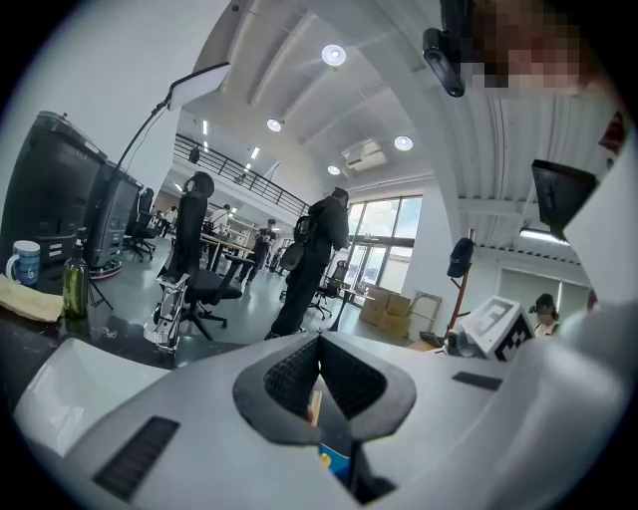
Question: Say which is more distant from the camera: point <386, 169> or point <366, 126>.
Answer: The farther one is point <386, 169>.

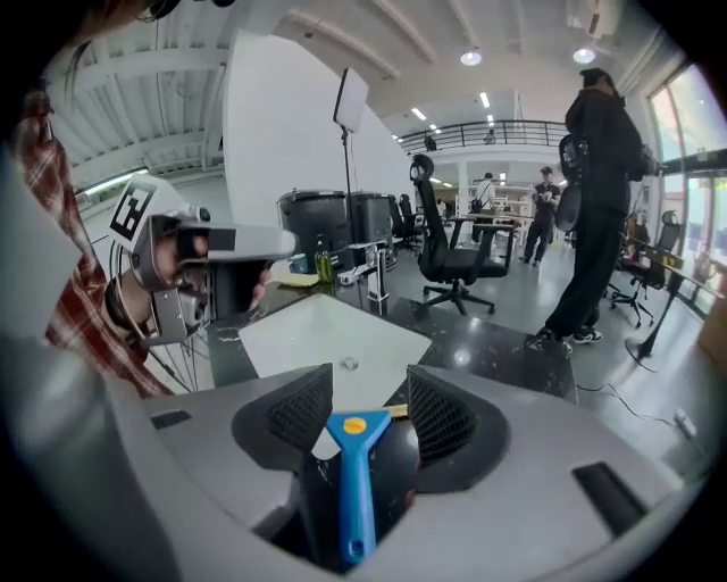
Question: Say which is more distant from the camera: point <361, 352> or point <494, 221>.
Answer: The farther one is point <494, 221>.

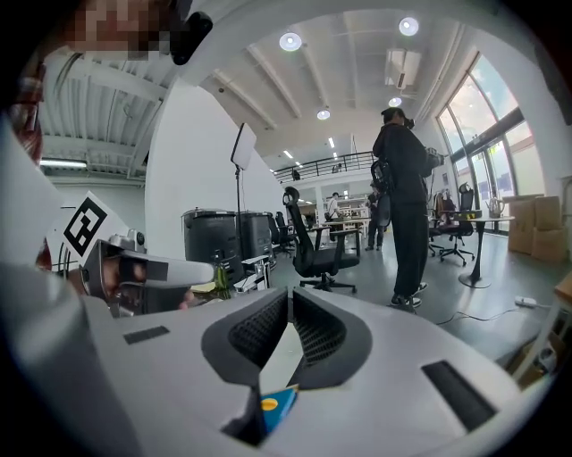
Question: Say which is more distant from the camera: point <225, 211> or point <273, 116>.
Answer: The farther one is point <273, 116>.

